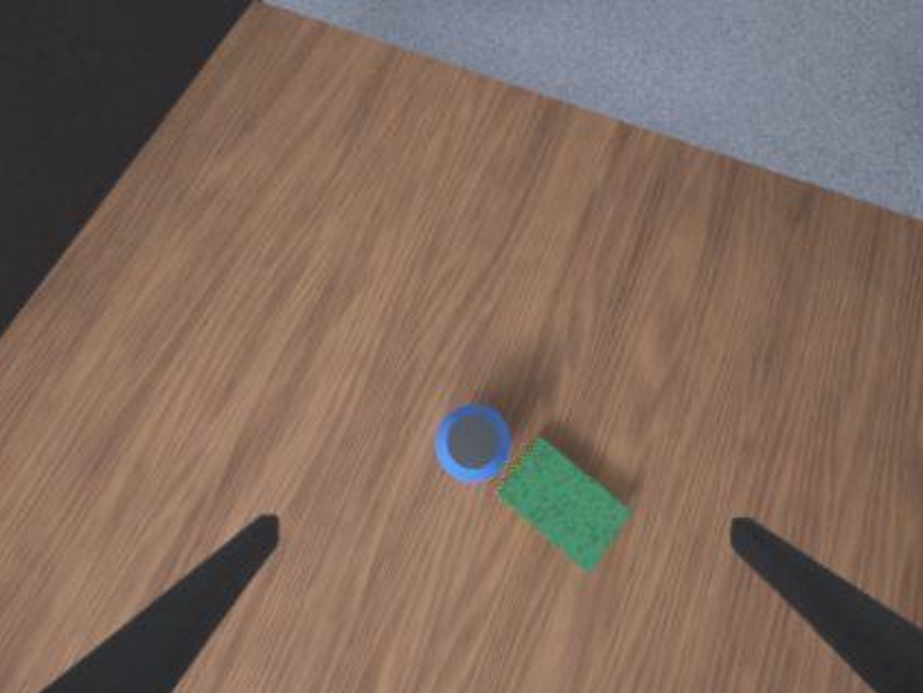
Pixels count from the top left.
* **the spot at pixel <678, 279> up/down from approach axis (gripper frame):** 5.7 cm up
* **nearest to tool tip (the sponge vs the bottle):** The bottle
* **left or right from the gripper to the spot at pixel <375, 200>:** Left
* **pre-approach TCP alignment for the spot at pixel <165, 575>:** 25.0 cm left, 17.8 cm down
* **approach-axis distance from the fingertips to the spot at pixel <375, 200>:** 35.3 cm
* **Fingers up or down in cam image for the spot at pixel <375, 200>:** Up
